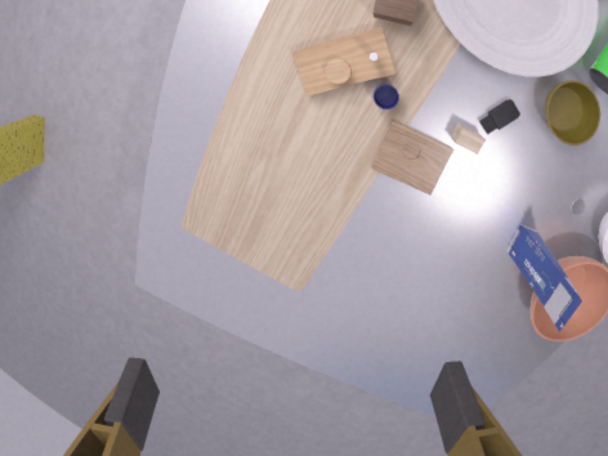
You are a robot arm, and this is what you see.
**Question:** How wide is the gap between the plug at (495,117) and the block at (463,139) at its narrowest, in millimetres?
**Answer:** 8 mm.

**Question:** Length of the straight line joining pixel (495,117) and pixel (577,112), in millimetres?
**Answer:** 129 mm.

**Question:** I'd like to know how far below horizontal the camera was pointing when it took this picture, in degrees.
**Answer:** 60 deg.

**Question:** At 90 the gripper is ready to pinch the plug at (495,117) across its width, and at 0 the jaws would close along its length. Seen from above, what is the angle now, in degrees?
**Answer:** 43 deg.

